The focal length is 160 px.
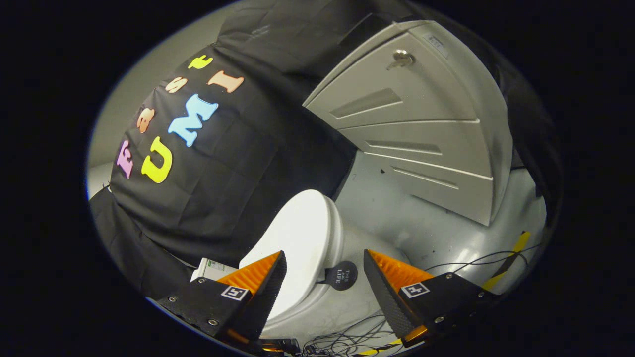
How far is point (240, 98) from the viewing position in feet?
2.849

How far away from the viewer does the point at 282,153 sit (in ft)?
3.492

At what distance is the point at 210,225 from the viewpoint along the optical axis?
884 mm

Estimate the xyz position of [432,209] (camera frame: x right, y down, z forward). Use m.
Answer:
(0.426, 0.111, 0.532)

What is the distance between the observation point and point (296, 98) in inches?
39.19

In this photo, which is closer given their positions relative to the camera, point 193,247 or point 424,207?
point 424,207

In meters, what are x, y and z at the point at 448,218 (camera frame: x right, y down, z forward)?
(0.451, 0.139, 0.450)

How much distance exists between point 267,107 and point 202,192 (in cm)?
78.6

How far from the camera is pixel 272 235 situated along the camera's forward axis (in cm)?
43.6

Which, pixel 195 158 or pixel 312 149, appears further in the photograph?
pixel 312 149

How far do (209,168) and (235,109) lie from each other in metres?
0.490

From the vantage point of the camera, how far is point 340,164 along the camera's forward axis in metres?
1.269

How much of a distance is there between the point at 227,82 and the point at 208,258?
1.489m

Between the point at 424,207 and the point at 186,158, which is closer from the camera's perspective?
the point at 424,207

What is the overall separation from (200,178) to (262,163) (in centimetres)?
45.0

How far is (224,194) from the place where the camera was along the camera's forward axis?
3.029 feet

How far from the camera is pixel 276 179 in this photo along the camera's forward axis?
1070 millimetres

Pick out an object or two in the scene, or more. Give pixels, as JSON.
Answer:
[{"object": "toilet lid", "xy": [297, 238]}]
